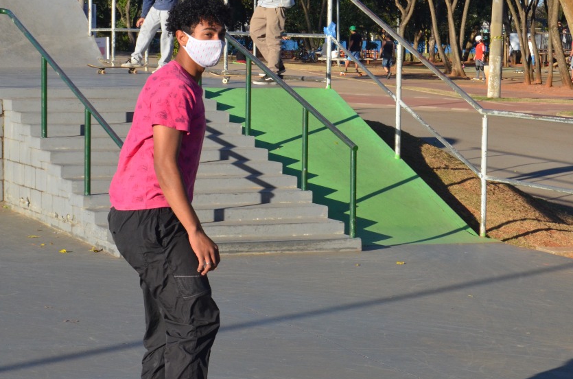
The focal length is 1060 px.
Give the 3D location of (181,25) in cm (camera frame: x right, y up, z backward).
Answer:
(-40, 63, -409)

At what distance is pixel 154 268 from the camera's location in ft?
12.9

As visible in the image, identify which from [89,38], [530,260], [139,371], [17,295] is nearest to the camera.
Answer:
[139,371]

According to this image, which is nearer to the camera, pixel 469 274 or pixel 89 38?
pixel 469 274

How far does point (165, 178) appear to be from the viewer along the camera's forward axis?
3798 mm

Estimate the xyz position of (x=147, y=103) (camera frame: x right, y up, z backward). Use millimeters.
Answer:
(-508, 315, -3905)

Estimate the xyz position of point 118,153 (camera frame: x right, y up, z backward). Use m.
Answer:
(-1.55, 0.33, -9.84)

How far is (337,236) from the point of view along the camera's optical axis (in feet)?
29.0

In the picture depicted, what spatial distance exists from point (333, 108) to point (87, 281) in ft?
16.9

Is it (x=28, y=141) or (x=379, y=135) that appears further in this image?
(x=379, y=135)

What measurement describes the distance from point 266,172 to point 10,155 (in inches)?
98.6

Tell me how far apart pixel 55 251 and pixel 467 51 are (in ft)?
205

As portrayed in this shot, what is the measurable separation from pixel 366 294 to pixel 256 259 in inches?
49.9

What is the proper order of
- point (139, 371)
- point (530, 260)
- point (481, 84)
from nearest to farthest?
point (139, 371)
point (530, 260)
point (481, 84)

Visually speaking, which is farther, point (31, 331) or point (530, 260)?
point (530, 260)

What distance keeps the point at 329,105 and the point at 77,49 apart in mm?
6933

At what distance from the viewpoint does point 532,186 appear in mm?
9031

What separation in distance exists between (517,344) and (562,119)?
10.7 ft

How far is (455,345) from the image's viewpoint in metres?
6.15

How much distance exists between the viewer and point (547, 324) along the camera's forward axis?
6664mm

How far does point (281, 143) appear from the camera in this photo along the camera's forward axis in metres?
10.8

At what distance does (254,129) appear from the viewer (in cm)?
1096

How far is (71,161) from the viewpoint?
31.0 ft
